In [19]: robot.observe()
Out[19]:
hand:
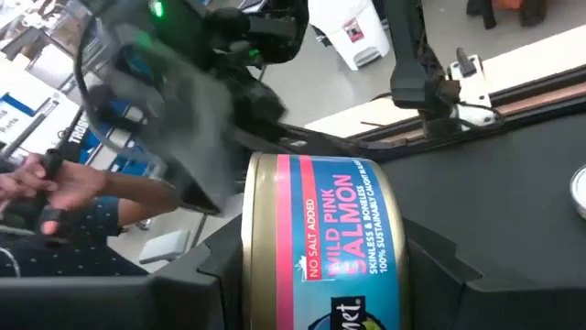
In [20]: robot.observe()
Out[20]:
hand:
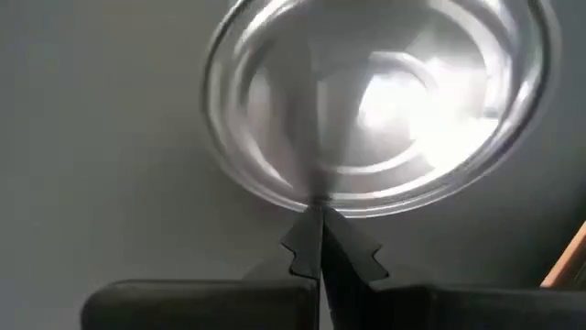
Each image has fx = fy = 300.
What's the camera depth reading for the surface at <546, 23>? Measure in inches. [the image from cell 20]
5.2
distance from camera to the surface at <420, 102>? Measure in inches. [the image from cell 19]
18.3
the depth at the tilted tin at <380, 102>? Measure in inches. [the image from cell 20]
4.8
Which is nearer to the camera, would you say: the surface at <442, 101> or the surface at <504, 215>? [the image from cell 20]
surface at <442, 101>
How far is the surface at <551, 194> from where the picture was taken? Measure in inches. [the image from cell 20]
5.8
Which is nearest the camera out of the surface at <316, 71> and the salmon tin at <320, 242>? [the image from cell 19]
salmon tin at <320, 242>
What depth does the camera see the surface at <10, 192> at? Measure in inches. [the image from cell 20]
4.6
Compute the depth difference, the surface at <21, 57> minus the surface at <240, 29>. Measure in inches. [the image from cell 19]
79.9
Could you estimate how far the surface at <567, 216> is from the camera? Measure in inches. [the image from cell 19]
15.0
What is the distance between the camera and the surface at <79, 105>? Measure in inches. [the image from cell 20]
4.6
